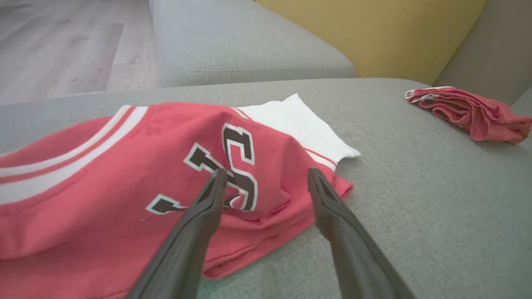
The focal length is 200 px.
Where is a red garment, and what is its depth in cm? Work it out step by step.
Position in the image: (481, 114)
Edges: (463, 128), (473, 94)
Size in the image = √((473 − 463)² + (128 − 94)²) = 35 px
Physical size ≈ 5.2 cm
Depth = focal length × physical size ÷ size in the image = 200 × 5.2 ÷ 35 = 29.7 cm
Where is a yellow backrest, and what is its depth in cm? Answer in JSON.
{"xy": [397, 36], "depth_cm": 55.5}
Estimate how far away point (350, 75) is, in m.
0.628
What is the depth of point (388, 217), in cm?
17.4
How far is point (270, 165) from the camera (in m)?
0.125
